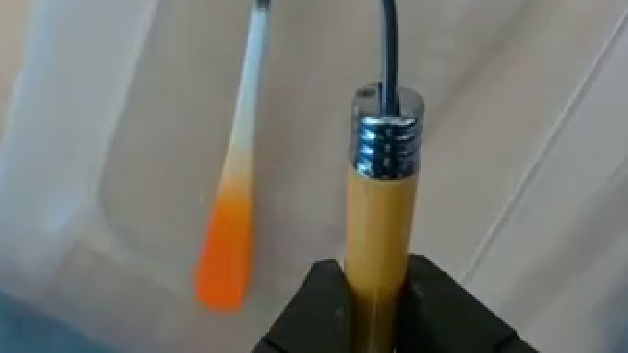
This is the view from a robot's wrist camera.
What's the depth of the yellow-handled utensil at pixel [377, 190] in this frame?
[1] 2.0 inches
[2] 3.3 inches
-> [2] 3.3 inches
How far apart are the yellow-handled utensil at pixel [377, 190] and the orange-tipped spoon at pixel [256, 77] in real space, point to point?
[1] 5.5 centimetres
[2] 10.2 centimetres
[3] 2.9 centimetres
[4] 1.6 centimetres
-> [2] 10.2 centimetres
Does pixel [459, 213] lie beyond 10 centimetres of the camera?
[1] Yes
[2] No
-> [1] Yes
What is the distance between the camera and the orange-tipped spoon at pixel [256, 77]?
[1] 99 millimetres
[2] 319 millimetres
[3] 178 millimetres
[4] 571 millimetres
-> [3] 178 millimetres
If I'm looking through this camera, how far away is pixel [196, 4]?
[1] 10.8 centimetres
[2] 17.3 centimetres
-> [2] 17.3 centimetres
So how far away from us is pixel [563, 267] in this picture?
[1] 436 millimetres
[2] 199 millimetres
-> [2] 199 millimetres
